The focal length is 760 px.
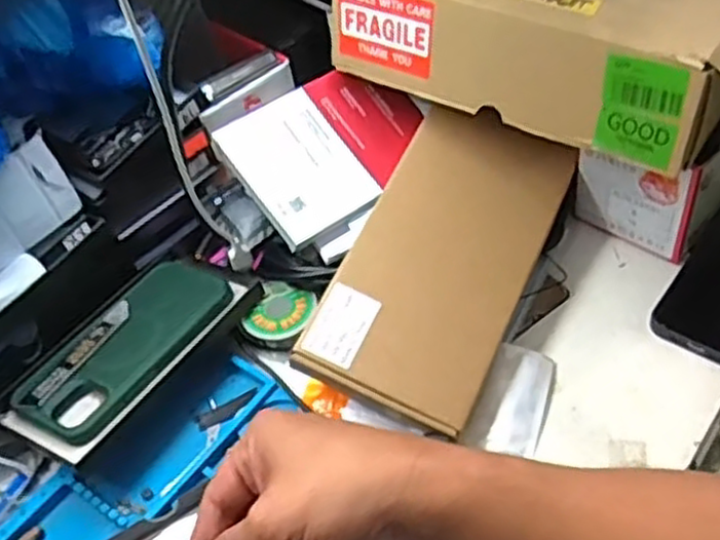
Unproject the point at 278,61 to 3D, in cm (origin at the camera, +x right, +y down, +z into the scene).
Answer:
(-6.4, -16.9, 64.2)

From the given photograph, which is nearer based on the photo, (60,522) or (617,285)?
(60,522)

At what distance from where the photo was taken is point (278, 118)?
57.5cm

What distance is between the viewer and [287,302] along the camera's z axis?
0.553m

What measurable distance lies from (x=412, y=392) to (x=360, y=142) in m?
0.205

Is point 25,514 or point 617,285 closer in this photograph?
point 25,514

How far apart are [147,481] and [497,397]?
23.3 cm

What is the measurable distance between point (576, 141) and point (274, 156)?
21.3 centimetres

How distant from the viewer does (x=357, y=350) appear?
47.8 cm

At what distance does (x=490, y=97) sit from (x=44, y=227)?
31.2 cm

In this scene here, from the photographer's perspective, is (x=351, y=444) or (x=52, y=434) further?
(x=52, y=434)

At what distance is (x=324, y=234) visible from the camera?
549 mm

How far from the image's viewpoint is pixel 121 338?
1.774 ft

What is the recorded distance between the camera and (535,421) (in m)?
0.479

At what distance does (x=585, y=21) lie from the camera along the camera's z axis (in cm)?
46.0

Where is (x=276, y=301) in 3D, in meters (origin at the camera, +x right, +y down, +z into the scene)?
(-0.058, 0.023, 0.555)

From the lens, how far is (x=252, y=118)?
0.572 meters

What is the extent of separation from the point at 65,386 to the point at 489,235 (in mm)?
297

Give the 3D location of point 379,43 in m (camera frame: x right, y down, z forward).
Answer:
(0.015, -0.157, 0.543)

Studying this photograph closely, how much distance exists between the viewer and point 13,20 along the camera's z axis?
21.39 inches

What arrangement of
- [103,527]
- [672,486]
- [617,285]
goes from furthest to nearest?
[617,285] > [103,527] > [672,486]

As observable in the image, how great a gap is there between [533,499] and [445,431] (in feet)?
0.430

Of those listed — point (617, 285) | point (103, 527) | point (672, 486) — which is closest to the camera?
point (672, 486)
